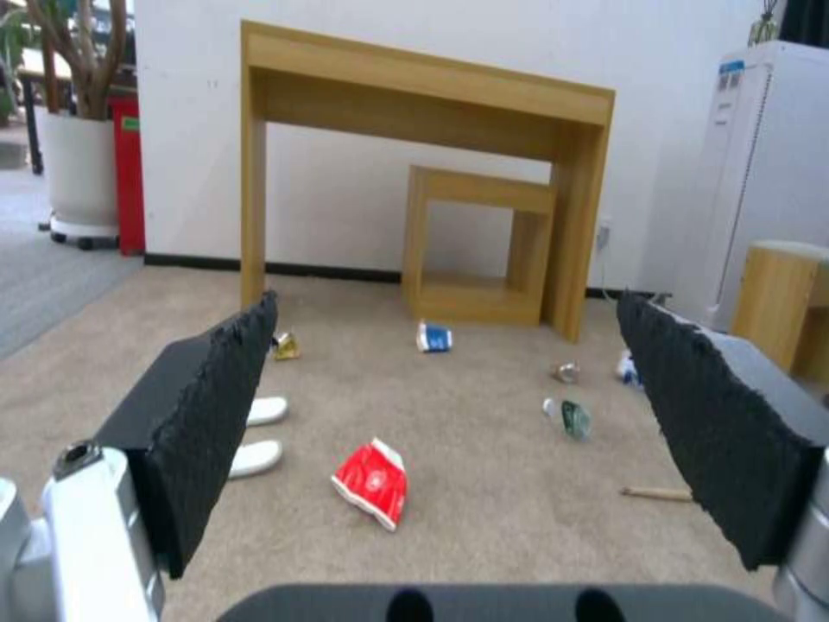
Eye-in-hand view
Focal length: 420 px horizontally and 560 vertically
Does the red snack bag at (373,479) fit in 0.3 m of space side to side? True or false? true
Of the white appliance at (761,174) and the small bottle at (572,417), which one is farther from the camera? the white appliance
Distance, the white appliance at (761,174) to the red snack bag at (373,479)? 2.02 m
